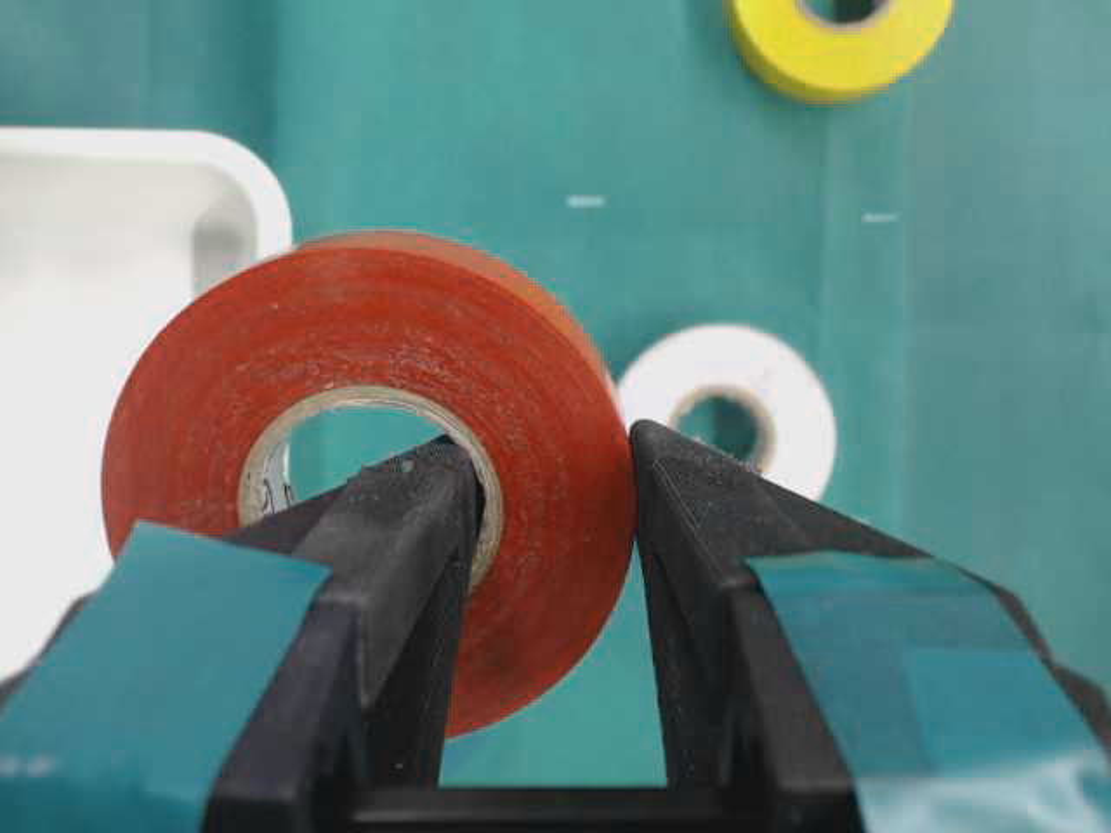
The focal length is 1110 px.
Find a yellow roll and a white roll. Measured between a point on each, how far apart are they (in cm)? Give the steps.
Yellow roll: pixel (823, 61), depth ≈ 36.8 cm
White roll: pixel (738, 363), depth ≈ 37.0 cm
Difference in the image plane ≈ 10.5 cm
Depth difference = 37.0 − 36.8 = 0.2 cm
Straight-line distance = √(difference in the image plane² + depth difference²) = √(10.5² + 0.2²) = 10.5 cm
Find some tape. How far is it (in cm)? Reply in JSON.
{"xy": [414, 321], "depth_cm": 14.0}
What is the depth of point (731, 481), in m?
0.128
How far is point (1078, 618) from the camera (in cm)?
39.8
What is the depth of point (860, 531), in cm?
11.3
